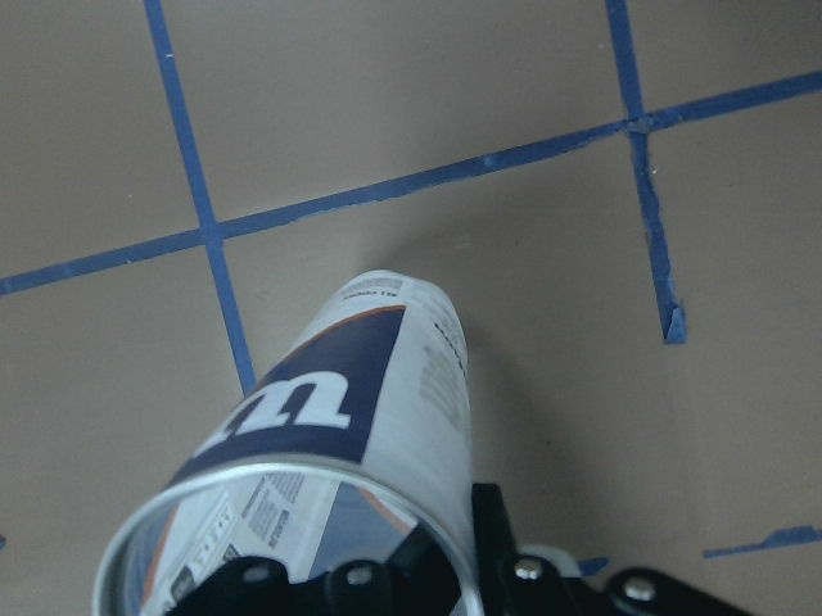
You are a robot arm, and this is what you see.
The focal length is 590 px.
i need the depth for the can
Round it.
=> 13cm
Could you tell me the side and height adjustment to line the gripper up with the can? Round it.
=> 3cm left; 3cm up
